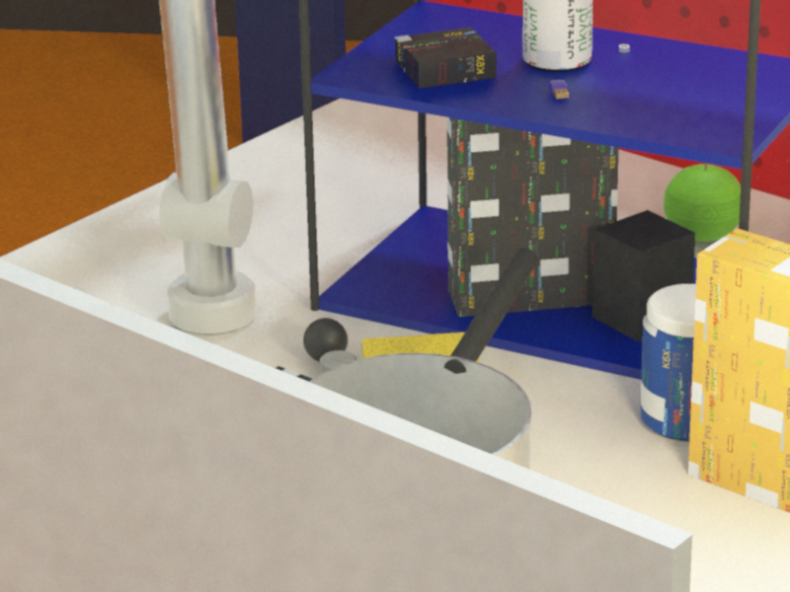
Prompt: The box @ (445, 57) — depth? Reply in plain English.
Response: The estimated depth of the box @ (445, 57) from the camera is 7.5 ft.

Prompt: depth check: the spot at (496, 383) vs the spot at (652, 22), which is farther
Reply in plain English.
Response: Looking at the spot at (496, 383) and the spot at (652, 22), the one further back is the spot at (652, 22).

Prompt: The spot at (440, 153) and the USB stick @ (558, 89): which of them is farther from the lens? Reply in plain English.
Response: Depth comparison of the spot at (440, 153) and the USB stick @ (558, 89): the farther is the spot at (440, 153).

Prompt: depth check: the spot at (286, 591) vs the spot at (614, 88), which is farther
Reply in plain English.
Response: Comparing the spot at (614, 88) and the spot at (286, 591), the more distant object is the spot at (614, 88).

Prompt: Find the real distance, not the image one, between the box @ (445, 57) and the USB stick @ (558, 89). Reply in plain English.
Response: As the crow flies, the box @ (445, 57) to the USB stick @ (558, 89) is 0.4 ft.

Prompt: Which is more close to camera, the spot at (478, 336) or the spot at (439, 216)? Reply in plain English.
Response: Of the spot at (478, 336) and the spot at (439, 216), the lower depth value goes to the spot at (478, 336).

